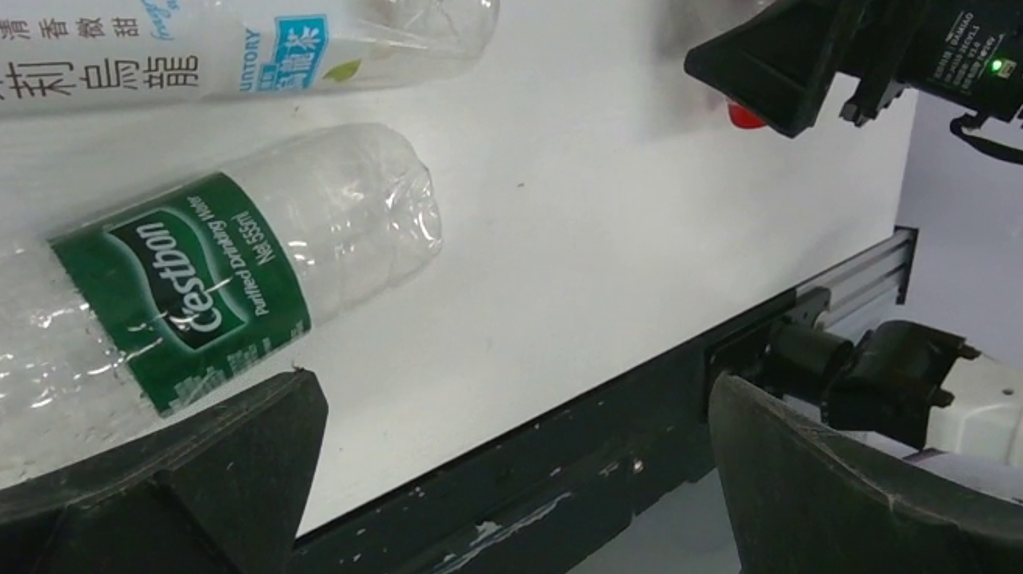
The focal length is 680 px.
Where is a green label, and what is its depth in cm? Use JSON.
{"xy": [179, 266], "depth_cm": 19.9}
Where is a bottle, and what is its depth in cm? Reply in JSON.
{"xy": [61, 344], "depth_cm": 18.7}
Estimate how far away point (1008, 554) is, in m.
0.055
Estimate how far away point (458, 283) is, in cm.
34.6
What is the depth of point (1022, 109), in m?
0.303
